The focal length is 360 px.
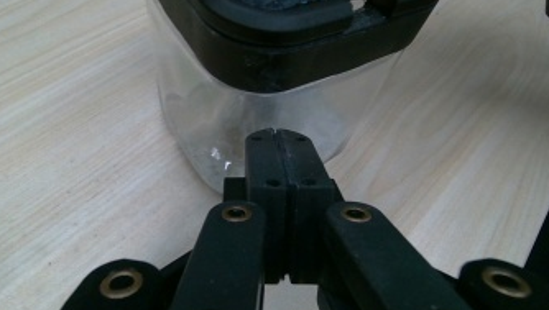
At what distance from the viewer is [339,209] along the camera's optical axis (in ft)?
0.25

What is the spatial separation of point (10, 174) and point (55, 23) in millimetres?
94

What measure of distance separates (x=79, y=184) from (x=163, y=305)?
4.01 inches

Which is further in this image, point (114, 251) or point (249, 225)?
point (114, 251)

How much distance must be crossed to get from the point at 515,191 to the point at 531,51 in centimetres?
12.0

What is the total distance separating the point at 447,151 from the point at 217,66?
0.15 m

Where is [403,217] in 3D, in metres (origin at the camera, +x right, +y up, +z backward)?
(0.056, -0.027, -0.158)

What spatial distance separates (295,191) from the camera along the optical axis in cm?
8.0

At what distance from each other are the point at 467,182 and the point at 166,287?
0.16m

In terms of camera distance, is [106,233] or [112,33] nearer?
[106,233]

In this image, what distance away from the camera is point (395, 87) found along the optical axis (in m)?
0.20

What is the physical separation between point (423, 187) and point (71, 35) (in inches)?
7.64

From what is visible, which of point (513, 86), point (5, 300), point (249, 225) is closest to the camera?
point (249, 225)

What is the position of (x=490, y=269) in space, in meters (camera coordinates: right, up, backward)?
(0.035, -0.019, -0.060)

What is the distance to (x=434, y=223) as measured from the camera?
159mm

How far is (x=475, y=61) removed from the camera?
0.749 feet

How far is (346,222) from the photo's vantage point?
0.07 m

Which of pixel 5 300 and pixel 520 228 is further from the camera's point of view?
pixel 520 228

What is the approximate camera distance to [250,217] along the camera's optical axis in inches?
2.89

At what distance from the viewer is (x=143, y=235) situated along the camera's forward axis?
5.26 inches

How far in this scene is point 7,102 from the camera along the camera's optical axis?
15.4 centimetres

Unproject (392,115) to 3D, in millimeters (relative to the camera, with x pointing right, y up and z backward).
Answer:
(61, 21, -191)

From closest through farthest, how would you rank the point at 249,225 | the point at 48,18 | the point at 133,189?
the point at 249,225
the point at 133,189
the point at 48,18
